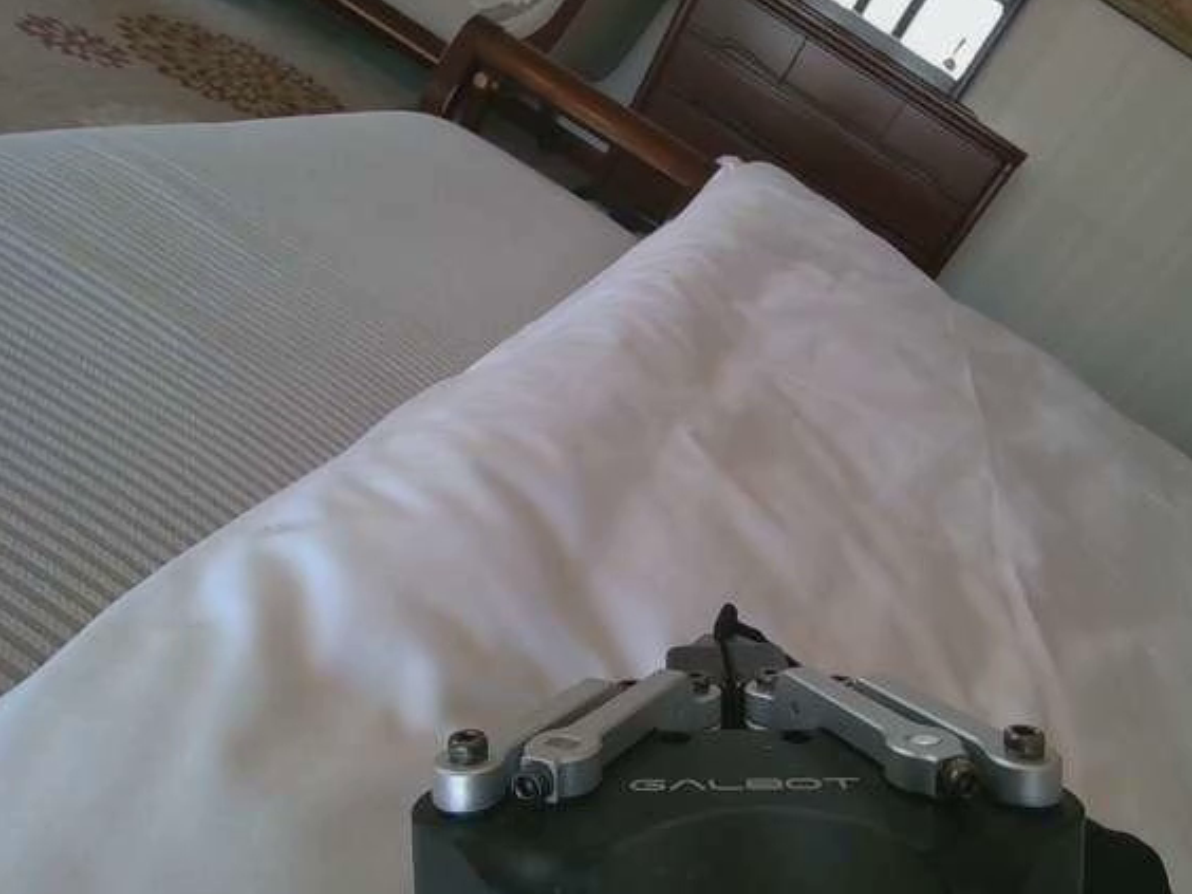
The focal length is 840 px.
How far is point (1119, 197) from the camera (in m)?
2.93
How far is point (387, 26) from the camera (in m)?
2.52
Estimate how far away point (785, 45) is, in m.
2.54
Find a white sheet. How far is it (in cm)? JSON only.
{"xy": [761, 419], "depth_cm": 50.5}
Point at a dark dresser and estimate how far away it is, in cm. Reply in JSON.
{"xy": [757, 77], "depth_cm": 259.1}
